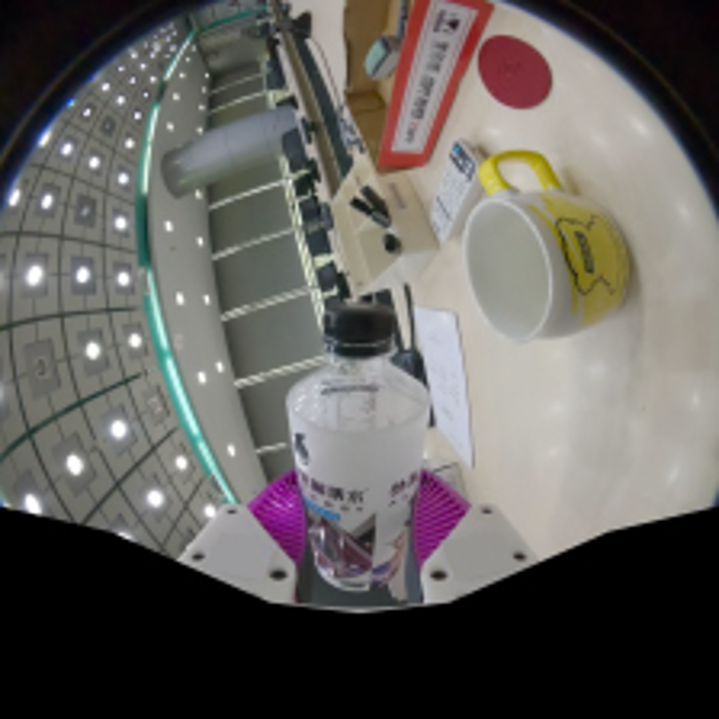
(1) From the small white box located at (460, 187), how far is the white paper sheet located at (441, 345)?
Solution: Around 12.1 in, point to point.
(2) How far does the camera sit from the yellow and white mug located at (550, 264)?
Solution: It's roughly 3.8 in from the lens.
